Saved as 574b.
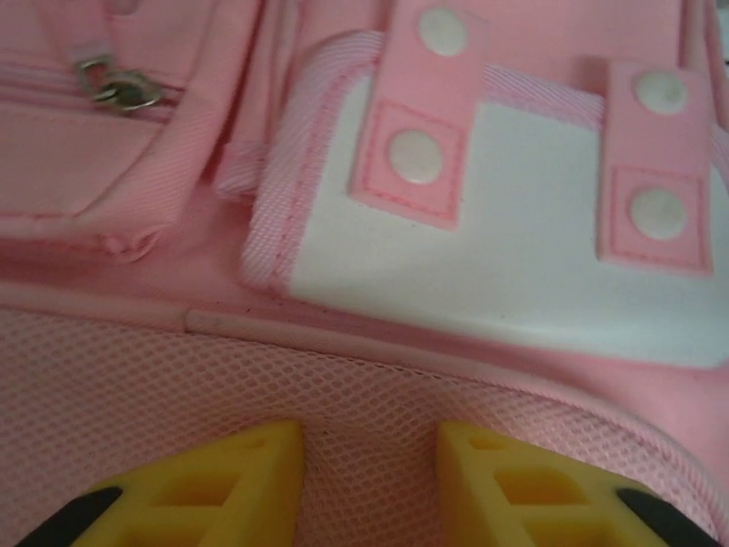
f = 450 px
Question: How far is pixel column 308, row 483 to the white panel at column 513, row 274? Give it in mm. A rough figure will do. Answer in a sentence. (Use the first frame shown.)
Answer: As the crow flies, pixel column 308, row 483 to the white panel at column 513, row 274 is 61 mm.

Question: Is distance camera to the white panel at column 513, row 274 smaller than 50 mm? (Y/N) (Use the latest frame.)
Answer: N.

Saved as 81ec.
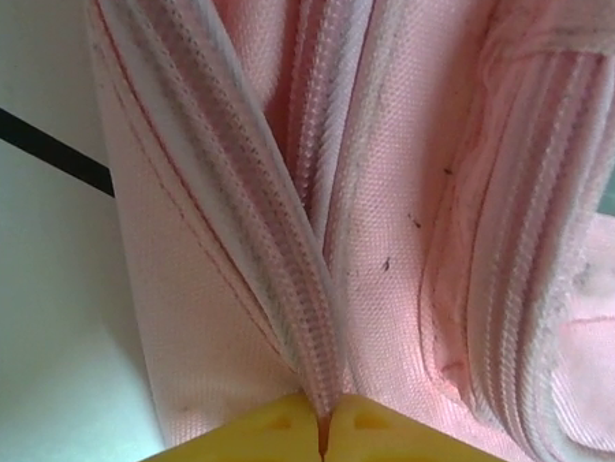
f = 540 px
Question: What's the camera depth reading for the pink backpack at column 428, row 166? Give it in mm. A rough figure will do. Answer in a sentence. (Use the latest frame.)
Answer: The estimated depth of the pink backpack at column 428, row 166 from the camera is 99 mm.

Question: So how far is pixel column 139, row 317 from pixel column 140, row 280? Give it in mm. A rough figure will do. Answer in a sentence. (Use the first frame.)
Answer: From pixel column 139, row 317 to pixel column 140, row 280 it is 10 mm.

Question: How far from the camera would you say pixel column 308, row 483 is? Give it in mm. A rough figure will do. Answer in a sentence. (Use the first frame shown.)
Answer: The picture puts pixel column 308, row 483 at a depth of 87 mm.

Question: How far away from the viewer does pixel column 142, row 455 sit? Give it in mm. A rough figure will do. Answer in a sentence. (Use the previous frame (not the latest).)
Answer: Seen from the camera, pixel column 142, row 455 lies at a depth of 87 mm.

